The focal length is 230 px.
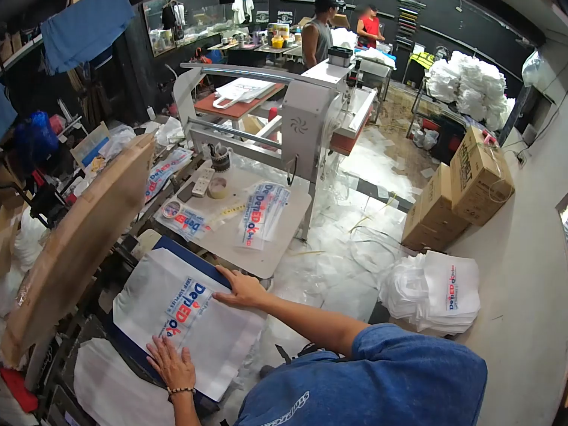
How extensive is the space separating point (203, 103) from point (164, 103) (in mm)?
1635

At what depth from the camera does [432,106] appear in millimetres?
2685

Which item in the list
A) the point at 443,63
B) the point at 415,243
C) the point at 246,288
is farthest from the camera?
the point at 443,63

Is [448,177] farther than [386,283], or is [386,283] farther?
[448,177]

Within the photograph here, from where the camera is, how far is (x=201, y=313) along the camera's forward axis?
0.54 metres

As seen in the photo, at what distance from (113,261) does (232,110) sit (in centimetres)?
101.3

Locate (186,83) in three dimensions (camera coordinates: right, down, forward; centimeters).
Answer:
(-52.8, -70.6, 103.6)

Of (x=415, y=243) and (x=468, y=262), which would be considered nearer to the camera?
(x=468, y=262)

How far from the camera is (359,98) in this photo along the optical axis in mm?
1123

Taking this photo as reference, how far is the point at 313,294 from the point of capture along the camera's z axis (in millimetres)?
1402

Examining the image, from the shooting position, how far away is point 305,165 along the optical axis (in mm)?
992

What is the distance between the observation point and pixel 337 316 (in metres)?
0.40

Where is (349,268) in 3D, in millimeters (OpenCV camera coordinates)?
(436, 373, 1470)

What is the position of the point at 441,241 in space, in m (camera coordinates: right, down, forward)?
(1.086, 0.194, 1.322)

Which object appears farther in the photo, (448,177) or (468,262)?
(448,177)

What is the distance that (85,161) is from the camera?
1.36 m

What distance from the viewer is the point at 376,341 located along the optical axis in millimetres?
293

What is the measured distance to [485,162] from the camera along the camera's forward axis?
0.83 meters

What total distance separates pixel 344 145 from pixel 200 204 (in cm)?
68.2

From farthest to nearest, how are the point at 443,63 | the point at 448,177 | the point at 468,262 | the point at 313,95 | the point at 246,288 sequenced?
the point at 443,63, the point at 448,177, the point at 468,262, the point at 313,95, the point at 246,288

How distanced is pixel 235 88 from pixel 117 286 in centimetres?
133.5

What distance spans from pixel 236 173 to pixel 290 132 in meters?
0.28

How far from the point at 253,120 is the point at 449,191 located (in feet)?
5.03
